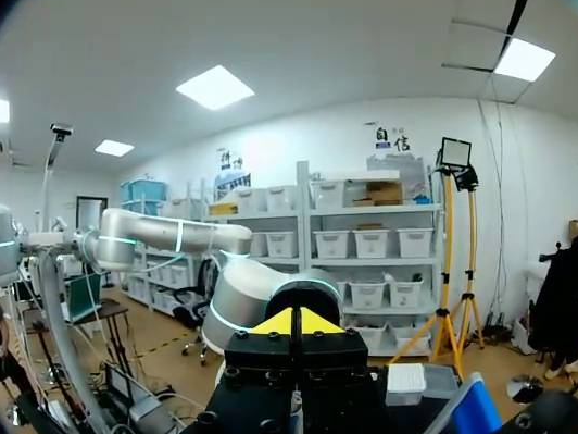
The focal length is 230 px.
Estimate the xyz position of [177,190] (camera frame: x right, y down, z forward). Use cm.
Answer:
(-177.4, -42.7, 334.1)

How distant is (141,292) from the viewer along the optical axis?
3106 mm

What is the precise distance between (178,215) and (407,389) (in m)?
2.773

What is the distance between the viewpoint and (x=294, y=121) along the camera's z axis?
2.590m

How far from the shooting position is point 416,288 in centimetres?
151.2

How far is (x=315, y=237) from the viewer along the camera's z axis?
187.4 centimetres

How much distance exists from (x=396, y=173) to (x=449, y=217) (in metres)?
0.592

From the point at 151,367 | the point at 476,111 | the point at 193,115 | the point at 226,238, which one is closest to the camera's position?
the point at 226,238

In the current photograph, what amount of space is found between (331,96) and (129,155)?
369.1cm

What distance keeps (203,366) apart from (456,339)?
2.449m

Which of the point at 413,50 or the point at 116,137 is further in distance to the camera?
the point at 116,137

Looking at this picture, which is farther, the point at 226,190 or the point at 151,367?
the point at 226,190

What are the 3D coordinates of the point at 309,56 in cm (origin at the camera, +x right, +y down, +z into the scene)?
(15.4, -136.7, 159.4)

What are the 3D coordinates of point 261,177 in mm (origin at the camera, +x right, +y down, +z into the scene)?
(-334, -472, 2727)

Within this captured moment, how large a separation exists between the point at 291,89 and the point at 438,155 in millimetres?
1585

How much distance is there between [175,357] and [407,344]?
6.969 feet

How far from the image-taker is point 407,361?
1520 millimetres

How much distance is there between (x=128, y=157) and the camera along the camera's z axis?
357.2cm

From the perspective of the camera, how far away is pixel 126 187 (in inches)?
123.13

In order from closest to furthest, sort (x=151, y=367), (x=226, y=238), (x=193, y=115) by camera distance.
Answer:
(x=226, y=238) → (x=151, y=367) → (x=193, y=115)

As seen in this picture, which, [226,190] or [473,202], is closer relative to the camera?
[473,202]

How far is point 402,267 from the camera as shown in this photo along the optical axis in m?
1.970

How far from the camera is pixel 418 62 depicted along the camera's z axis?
1.453 meters
